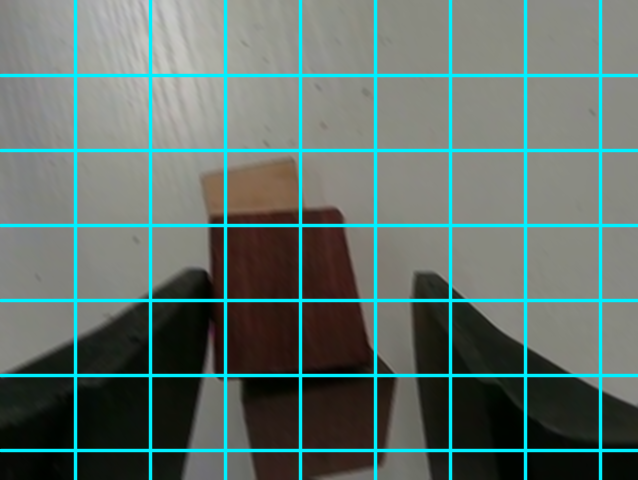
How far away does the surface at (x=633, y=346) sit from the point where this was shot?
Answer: 24.7 cm.
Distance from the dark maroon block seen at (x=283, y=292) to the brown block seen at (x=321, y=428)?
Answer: Straight line: 3.0 cm.
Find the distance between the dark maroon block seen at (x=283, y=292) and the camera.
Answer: Roughly 14.1 cm.
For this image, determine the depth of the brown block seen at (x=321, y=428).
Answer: Approximately 14.5 cm.
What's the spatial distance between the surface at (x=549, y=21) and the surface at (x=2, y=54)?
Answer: Best guess: 18.3 cm.
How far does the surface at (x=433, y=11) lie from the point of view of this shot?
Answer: The surface at (x=433, y=11) sits about 22.9 cm away.
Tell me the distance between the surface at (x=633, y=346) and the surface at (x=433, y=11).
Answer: 14.0 cm or so.
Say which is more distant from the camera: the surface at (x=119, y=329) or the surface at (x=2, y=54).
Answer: The surface at (x=2, y=54) is deeper.
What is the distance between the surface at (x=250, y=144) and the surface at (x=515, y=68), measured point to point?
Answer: About 9.6 cm apart.
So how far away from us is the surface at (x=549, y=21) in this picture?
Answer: Somewhere near 23.4 cm.
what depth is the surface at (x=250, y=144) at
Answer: The camera is 22.6 cm from the surface at (x=250, y=144).
